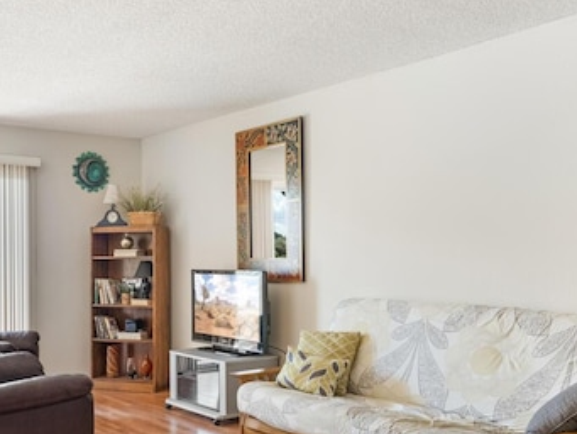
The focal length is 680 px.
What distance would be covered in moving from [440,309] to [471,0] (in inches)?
64.4

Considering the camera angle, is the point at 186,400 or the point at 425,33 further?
the point at 186,400

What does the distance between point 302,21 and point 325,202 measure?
1602mm

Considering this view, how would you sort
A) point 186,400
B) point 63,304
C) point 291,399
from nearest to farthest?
1. point 291,399
2. point 186,400
3. point 63,304

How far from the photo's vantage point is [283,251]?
207 inches

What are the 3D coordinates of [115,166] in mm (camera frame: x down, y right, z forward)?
(-499, -1735, 6775)

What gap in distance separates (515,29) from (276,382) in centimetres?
238

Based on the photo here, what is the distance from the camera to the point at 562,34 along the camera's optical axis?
3720 millimetres

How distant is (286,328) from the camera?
17.3 ft

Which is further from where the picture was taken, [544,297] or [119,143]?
[119,143]

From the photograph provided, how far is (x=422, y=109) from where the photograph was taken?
14.3ft

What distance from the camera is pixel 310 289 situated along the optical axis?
5.06m

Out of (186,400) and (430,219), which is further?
(186,400)

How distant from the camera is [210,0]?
10.9 feet

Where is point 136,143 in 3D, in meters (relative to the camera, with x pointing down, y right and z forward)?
(-0.75, -1.56, 6.95)

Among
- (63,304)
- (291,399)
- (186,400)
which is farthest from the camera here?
(63,304)

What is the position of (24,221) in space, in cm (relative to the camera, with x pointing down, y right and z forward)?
(4, -241, 606)

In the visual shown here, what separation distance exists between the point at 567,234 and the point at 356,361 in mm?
1379

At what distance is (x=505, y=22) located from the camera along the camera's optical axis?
3757 mm

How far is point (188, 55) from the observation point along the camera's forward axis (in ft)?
13.7

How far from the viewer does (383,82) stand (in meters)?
4.62

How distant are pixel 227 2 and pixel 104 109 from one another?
2.51m

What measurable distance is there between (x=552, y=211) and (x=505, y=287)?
0.49 m
